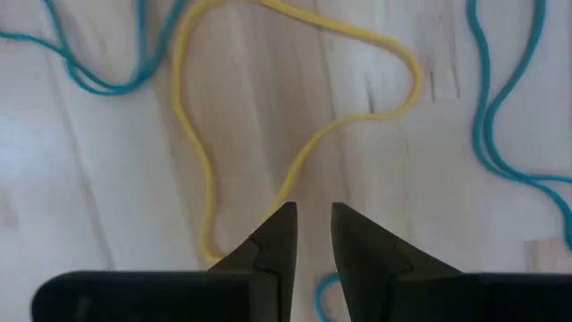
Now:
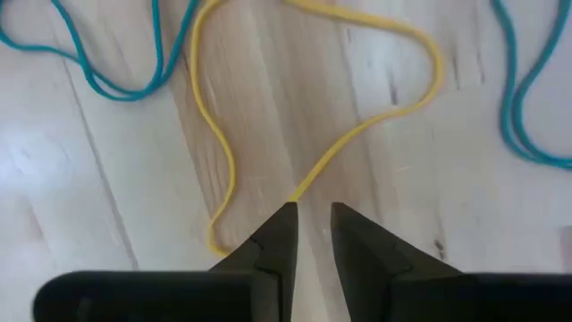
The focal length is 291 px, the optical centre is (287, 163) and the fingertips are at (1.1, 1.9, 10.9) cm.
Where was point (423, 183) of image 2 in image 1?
[395, 191]
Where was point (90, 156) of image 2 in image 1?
[69, 148]
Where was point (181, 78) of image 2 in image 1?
[164, 75]
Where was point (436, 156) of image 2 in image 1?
[410, 166]
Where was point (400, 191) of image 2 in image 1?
[373, 197]
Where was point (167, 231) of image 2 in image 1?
[145, 228]
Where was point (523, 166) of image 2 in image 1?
[492, 180]
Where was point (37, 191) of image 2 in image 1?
[16, 182]
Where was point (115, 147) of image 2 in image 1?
[95, 140]
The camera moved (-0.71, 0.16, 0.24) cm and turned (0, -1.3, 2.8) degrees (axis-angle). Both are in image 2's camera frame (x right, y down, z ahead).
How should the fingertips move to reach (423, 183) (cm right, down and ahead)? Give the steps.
In image 1: (395, 191)
Lens distortion: small
With the camera's turn undone = (395, 191) rotated by (0, 1.3, -2.8) degrees = (404, 186)
Parallax in x = 404 - 423 = -19 px
Pixels from centre = 404 - 287 = 117 px
Depth = (focal length * move right - pixels from centre * move ahead) / parallax = (291 * (-0.71) - 117 * 0.24) / (-19) = (-206.61 - 28.08) / (-19) = -234.69 / (-19) = 12.4 cm
Right of the camera = (x - centre x) * depth / focal length = (423 - 287) * 12.4 / 291 = 5.8 cm
Down from the camera = (y - centre y) * depth / focal length = (183 - 163) * 12.4 / 291 = 0.9 cm
Offset = (right, down, depth) - fingertips = (5.8, 0.9, 12.4) - (1.1, 1.9, 10.9) = (4.7, -1.0, 1.5) cm
Between the fingers? no
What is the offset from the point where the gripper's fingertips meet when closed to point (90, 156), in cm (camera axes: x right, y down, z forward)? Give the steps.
In image 1: (69, 148)
Lens distortion: small, but the shift is too small to rely on once the turn is undone
Depth ≈ 13.8 cm
Right of the camera = (x - centre x) * depth / focal length = (90 - 287) * 13.8 / 291 = -9.3 cm
Down from the camera = (y - centre y) * depth / focal length = (156 - 163) * 13.8 / 291 = -0.3 cm
Offset = (right, down, depth) - fingertips = (-9.3, -0.3, 13.8) - (1.1, 1.9, 10.9) = (-10.4, -2.2, 2.9) cm
Between the fingers? no
